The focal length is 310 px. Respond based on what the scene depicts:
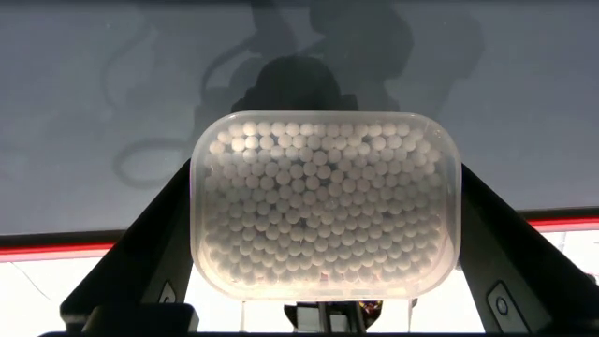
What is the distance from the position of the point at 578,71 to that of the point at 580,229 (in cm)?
10.6

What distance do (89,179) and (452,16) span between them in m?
0.24

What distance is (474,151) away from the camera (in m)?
0.20

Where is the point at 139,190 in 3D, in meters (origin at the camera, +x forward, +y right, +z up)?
(0.190, -0.098, -0.010)

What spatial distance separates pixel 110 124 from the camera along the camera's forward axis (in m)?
0.18

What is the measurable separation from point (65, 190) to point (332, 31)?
0.19m

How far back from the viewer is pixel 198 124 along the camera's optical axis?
188mm

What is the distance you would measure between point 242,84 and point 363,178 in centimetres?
10.7

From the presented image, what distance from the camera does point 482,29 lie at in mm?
190

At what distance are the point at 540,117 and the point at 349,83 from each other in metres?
0.13

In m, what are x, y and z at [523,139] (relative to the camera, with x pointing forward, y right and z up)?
(0.199, 0.147, 0.023)

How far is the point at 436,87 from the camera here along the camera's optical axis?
0.19m

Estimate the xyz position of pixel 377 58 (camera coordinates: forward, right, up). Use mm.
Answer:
(187, 48, 71)

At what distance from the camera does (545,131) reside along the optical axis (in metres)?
0.20

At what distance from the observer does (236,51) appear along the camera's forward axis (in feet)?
0.60

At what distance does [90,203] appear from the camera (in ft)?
0.62

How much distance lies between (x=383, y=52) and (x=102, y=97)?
0.17 meters

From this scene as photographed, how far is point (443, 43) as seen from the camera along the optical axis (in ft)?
0.62
